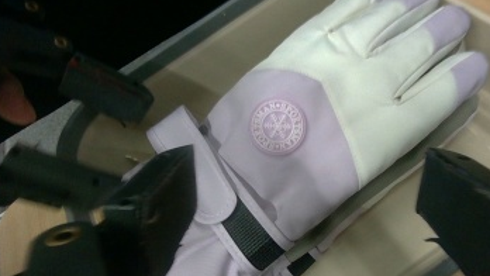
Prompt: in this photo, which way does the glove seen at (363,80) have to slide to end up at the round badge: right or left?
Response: left

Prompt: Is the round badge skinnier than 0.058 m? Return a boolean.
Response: true

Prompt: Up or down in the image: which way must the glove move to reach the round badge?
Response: down

